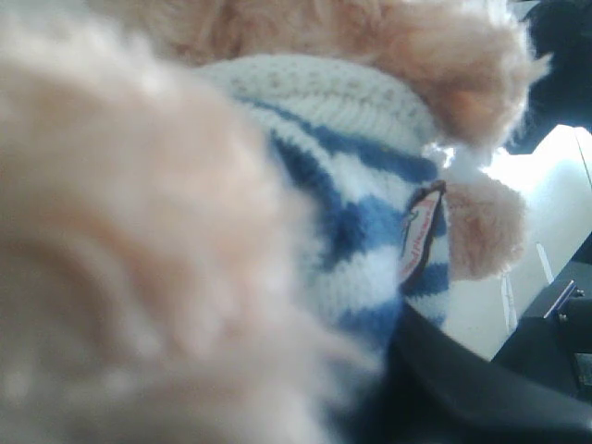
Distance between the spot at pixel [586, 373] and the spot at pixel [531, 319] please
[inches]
4.6

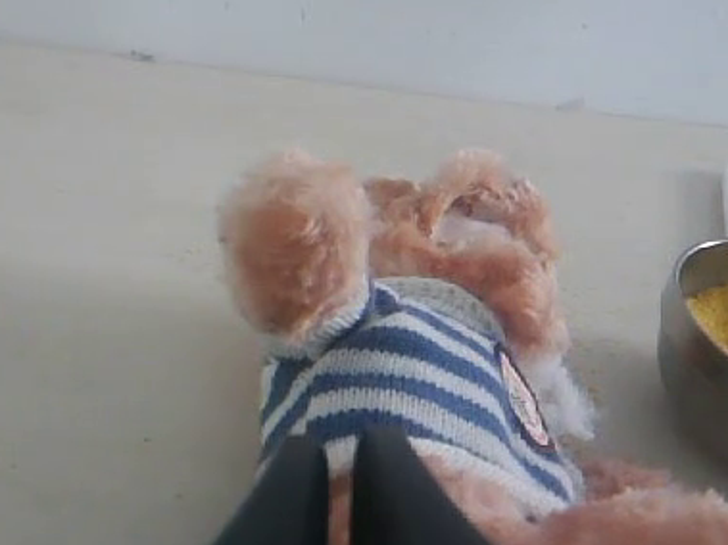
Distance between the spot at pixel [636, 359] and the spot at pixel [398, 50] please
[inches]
12.6

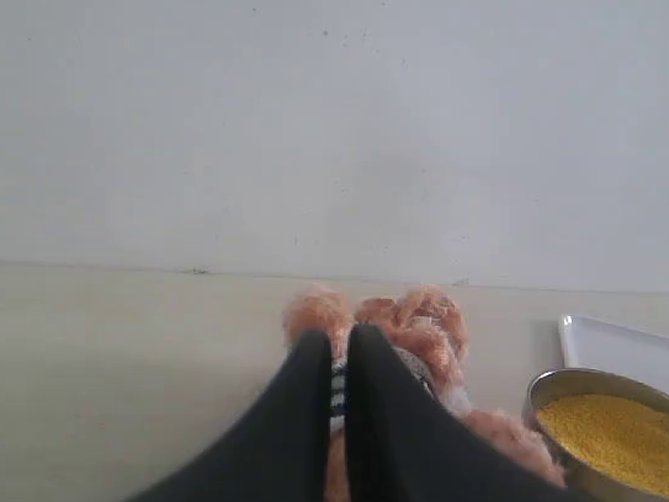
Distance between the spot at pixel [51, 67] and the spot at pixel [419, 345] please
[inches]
15.5

